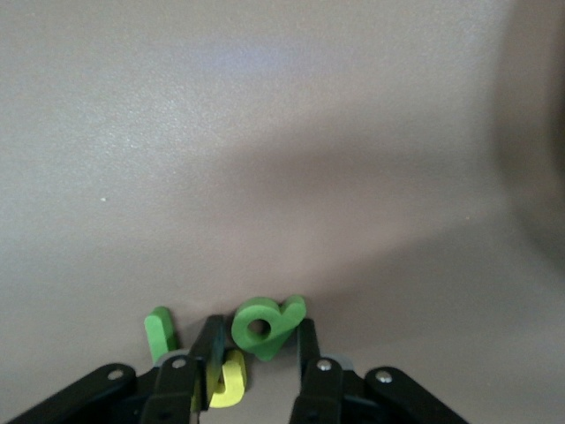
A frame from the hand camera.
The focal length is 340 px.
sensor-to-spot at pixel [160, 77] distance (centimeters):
13.5
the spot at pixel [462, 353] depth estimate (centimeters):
15.7
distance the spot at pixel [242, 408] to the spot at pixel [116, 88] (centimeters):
15.5
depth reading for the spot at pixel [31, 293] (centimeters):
15.4
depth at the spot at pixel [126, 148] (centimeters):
14.1
